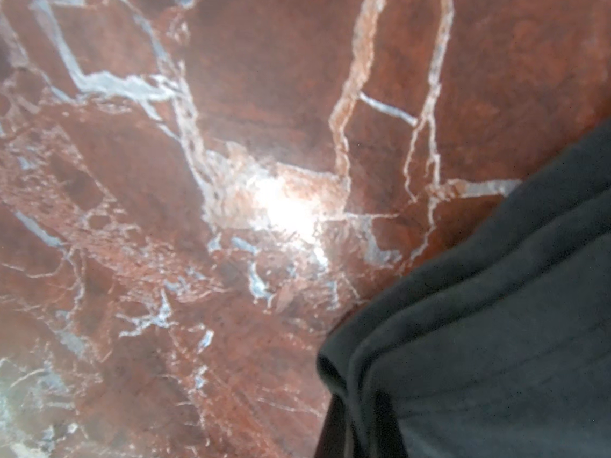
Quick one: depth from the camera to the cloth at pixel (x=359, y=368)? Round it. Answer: ~10 centimetres
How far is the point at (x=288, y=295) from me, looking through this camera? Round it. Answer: ~9 centimetres
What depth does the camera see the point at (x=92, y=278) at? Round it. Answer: ~11 centimetres
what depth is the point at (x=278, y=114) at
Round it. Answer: ~8 centimetres
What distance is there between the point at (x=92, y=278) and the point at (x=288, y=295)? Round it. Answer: ~6 centimetres
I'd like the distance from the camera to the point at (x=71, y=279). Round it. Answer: ~11 centimetres
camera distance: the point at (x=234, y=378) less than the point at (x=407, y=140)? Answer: no
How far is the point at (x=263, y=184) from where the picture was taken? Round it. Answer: ~8 centimetres
